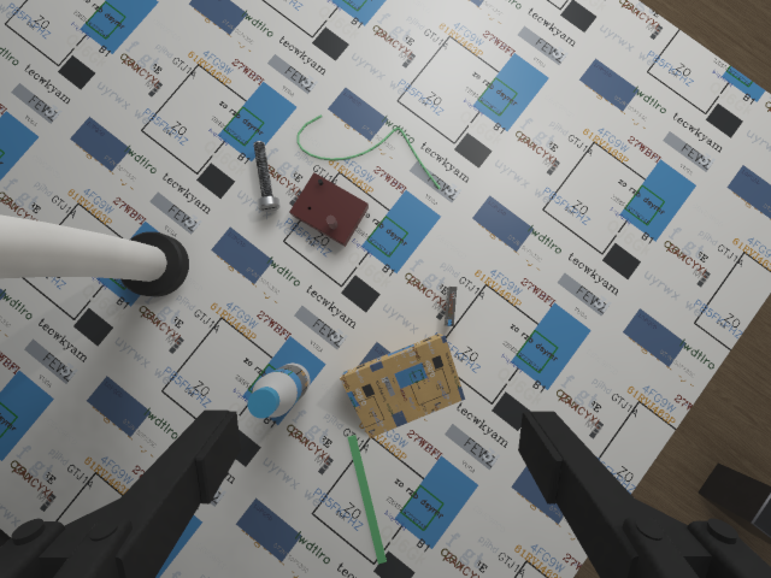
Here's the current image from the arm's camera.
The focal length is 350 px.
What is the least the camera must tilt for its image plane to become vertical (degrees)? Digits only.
86
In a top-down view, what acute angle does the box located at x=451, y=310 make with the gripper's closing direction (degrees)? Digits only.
85
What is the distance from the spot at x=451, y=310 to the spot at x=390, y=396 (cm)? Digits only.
14.1
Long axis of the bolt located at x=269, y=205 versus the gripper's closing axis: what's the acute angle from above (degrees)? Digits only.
79
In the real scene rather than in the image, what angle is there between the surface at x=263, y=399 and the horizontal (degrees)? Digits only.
0
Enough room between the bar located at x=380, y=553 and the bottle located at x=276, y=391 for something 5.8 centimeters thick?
Yes
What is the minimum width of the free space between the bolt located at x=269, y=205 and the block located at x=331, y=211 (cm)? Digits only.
1.8
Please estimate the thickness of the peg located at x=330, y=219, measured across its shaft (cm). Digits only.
1.2
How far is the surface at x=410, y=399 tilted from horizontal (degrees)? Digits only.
28
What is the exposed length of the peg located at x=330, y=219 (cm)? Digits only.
2.7
